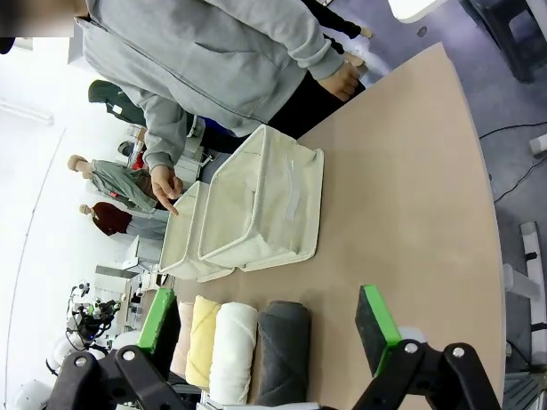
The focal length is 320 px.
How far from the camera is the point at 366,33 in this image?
189.7 cm

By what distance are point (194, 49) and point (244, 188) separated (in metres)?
0.354

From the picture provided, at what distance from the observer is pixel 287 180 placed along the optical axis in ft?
1.838

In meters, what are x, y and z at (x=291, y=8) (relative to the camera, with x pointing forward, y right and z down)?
(0.471, 0.030, -0.329)

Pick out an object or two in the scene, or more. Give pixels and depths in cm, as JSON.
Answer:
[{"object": "dark grey towel", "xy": [282, 351], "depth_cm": 44.6}]

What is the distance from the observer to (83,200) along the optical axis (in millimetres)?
5142

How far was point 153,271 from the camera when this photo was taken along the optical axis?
251.7 centimetres

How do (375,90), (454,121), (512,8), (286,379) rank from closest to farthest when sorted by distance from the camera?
(454,121)
(286,379)
(375,90)
(512,8)

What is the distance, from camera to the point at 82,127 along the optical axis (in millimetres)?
5546

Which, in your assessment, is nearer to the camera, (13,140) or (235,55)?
(235,55)

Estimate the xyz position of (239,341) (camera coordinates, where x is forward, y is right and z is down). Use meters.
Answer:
(0.585, -0.066, 0.265)

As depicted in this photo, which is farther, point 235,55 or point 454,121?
point 235,55

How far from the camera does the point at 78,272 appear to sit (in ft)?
14.821

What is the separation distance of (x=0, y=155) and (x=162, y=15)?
18.960ft

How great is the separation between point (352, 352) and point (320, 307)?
4.04 inches

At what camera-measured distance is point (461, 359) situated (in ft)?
0.270

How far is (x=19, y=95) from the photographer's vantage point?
4.351m

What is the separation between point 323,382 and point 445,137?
39.4cm
